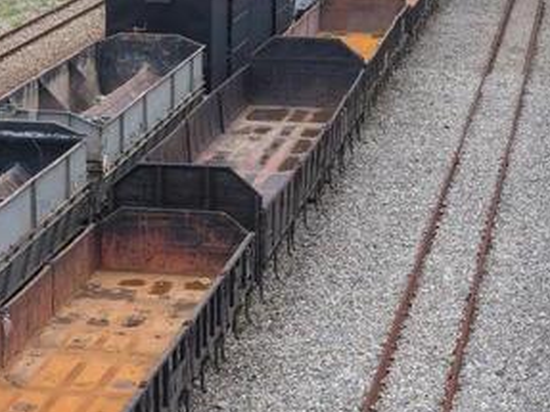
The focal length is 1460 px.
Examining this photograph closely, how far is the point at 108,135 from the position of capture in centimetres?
1849

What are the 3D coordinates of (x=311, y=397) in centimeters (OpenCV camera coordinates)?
(38, 199, 1531)

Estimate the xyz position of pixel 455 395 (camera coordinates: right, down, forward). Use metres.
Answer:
(1.87, 1.97, 15.40)

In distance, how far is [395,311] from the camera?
57.6 feet

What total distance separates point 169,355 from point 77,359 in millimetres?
1754

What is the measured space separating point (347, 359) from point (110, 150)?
4.49 m

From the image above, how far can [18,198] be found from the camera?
15.7 meters

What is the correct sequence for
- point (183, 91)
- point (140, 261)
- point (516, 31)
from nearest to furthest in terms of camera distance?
1. point (140, 261)
2. point (183, 91)
3. point (516, 31)

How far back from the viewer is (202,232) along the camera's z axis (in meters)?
17.0

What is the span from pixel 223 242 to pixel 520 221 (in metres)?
5.56

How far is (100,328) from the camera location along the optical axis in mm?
15472

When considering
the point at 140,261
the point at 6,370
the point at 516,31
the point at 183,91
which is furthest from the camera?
the point at 516,31

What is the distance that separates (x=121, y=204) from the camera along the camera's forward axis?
58.0 ft

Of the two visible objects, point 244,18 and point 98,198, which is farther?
point 244,18

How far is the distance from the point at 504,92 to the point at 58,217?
12935 mm

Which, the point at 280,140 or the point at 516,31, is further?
the point at 516,31

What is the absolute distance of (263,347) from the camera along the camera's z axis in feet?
54.3

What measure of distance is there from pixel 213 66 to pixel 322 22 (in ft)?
23.8

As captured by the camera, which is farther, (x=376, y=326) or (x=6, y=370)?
(x=376, y=326)

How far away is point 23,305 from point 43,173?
204cm

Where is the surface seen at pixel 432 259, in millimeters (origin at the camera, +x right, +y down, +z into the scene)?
(2055, 699, 19263)

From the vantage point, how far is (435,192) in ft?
71.9

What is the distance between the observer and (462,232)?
2025 centimetres
